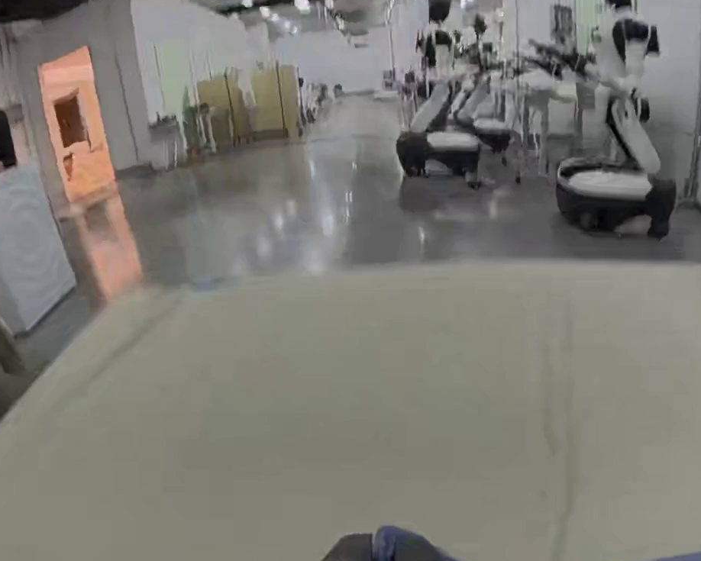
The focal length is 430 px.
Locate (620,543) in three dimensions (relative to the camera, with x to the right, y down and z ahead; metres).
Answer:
(0.263, 0.247, 0.311)

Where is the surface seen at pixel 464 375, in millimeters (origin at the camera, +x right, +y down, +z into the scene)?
(160, 132, 581)

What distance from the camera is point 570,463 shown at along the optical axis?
413mm

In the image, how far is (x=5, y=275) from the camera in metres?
1.815

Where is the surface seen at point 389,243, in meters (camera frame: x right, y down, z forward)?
(0.220, -0.210, 2.455)

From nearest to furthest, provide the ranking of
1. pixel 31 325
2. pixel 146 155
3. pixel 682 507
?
pixel 682 507
pixel 31 325
pixel 146 155

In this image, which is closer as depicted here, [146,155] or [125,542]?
[125,542]

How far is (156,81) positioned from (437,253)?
5968mm

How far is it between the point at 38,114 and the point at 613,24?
7600 mm

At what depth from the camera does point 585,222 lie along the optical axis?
2.245m

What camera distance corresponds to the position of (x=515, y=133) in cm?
440.9

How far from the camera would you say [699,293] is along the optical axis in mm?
726

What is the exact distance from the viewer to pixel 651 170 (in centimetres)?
210.2

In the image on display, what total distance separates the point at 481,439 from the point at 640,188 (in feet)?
7.430

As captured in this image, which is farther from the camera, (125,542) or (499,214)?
(499,214)

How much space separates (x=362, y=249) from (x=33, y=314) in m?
1.887

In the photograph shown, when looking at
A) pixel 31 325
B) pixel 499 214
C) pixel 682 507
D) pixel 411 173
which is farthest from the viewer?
pixel 411 173

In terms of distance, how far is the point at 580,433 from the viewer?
0.451 metres

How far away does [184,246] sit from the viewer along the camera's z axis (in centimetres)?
294.3

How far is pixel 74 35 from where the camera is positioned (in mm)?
5318

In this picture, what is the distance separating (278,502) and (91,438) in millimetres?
335

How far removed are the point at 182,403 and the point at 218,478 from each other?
17.4cm

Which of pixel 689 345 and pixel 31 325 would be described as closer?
pixel 689 345
